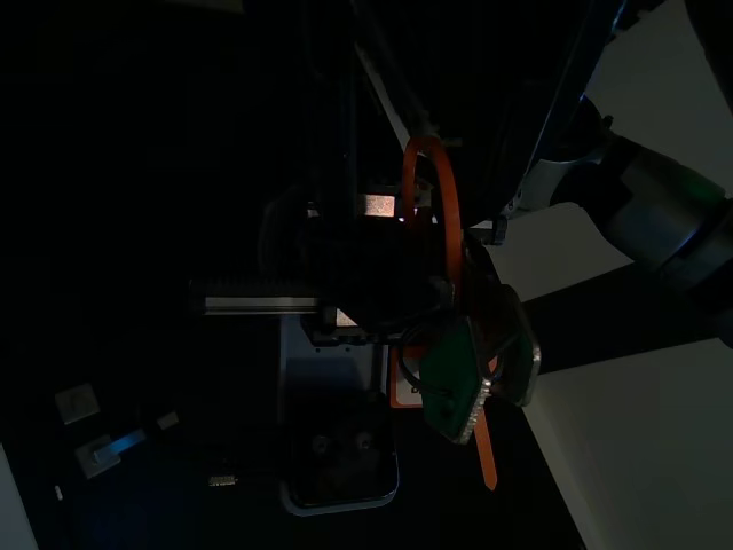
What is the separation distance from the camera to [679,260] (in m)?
0.301

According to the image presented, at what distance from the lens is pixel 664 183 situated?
0.981 feet

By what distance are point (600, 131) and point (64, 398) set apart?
82.5cm

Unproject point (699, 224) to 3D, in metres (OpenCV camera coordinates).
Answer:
(0.212, -0.038, 0.287)

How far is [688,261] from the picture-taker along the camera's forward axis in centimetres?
29.7

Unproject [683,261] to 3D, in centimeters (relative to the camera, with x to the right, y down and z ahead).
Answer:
(21.0, -1.4, 30.0)

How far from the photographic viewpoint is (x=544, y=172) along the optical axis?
0.327m

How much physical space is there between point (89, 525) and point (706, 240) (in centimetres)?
86.0

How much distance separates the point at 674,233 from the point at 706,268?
0.030 m

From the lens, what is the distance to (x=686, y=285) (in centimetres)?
30.6

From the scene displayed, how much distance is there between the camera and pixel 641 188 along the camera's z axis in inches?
11.98

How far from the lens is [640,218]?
305 mm

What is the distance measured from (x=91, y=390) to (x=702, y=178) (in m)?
0.851

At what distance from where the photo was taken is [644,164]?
0.309 metres

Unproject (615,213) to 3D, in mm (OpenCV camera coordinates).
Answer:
(175, -49, 319)

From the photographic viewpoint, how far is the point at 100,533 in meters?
0.698

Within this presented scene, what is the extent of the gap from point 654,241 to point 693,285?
3.9cm
